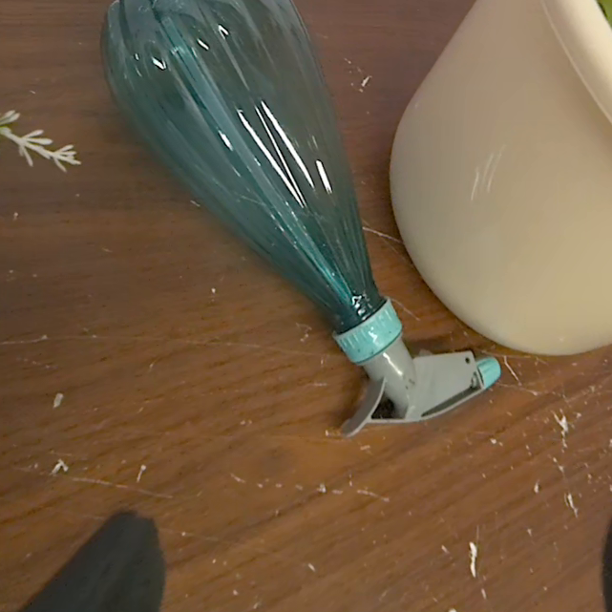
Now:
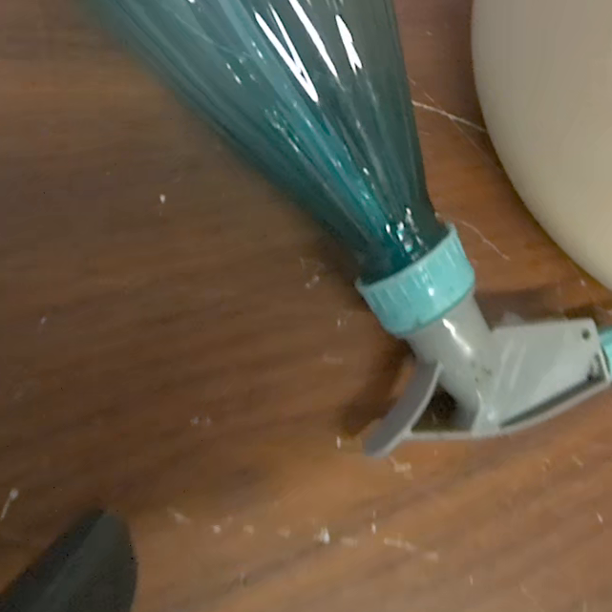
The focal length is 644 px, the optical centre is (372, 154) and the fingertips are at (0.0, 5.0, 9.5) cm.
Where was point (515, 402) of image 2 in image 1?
[428, 401]
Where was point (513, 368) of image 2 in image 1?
[426, 380]
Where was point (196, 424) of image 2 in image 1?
[244, 424]
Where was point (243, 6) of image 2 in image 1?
[270, 182]
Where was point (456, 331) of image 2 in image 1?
[391, 360]
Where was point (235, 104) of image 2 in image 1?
[266, 231]
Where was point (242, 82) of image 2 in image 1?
[268, 223]
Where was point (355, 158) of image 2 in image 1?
[330, 262]
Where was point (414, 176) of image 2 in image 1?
[365, 271]
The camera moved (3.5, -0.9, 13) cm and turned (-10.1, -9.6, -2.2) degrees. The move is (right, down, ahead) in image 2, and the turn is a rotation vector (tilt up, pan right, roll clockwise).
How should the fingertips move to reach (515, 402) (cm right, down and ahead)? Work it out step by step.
In image 1: (428, 401)
Lens distortion: small, but non-square pixels can throw off triangulation
Depth ≈ 17.9 cm
Right of the camera ≈ 3.9 cm
Down from the camera ≈ 6.4 cm
From the fingertips = (right, down, depth) − fingertips = (3.9, 6.4, 17.9) − (0.0, 5.0, 9.5) = (3.9, 1.4, 8.4) cm
Between the fingers? no
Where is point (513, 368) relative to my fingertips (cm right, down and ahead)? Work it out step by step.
In image 1: (426, 380)
Lens distortion: small, but non-square pixels can throw off triangulation
Depth ≈ 17.9 cm
Right of the camera ≈ 3.9 cm
Down from the camera ≈ 5.5 cm
From the fingertips = (right, down, depth) − fingertips = (3.9, 5.5, 17.9) − (0.0, 5.0, 9.5) = (3.9, 0.5, 8.4) cm
Between the fingers? no
